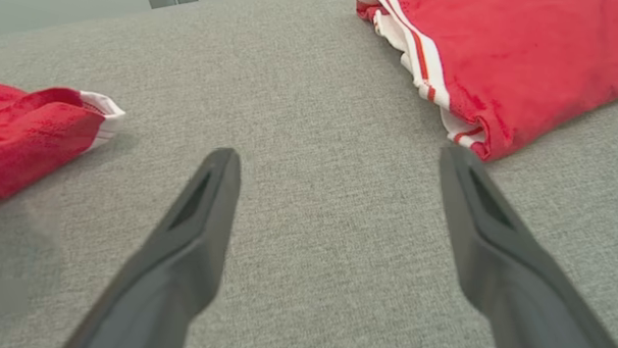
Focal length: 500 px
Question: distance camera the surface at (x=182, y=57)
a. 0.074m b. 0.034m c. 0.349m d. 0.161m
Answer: c

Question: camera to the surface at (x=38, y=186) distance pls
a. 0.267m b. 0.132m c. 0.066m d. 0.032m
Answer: a

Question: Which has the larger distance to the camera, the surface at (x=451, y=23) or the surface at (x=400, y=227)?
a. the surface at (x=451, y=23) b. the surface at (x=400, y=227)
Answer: a

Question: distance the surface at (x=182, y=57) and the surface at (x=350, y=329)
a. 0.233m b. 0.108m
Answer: a

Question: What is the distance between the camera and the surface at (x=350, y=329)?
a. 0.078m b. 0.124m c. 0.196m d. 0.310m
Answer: c

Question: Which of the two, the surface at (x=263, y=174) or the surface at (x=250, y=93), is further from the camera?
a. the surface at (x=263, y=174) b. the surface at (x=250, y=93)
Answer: b

